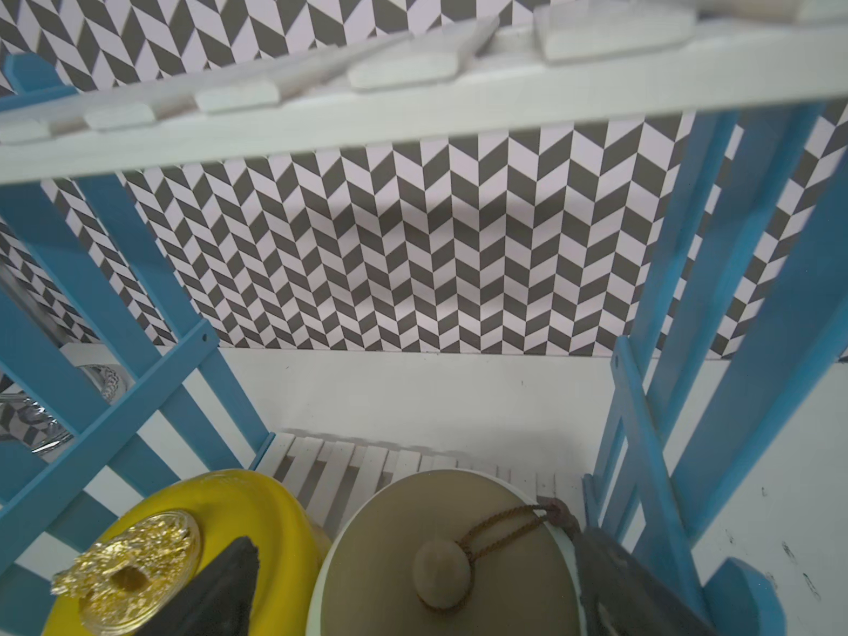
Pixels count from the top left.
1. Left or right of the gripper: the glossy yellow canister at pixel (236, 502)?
Easy: left.
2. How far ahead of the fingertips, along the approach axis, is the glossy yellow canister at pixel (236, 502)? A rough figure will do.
It's 0.07 metres.
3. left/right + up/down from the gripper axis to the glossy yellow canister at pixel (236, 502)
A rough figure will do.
The gripper should go 0.09 metres to the left and 0.07 metres down.
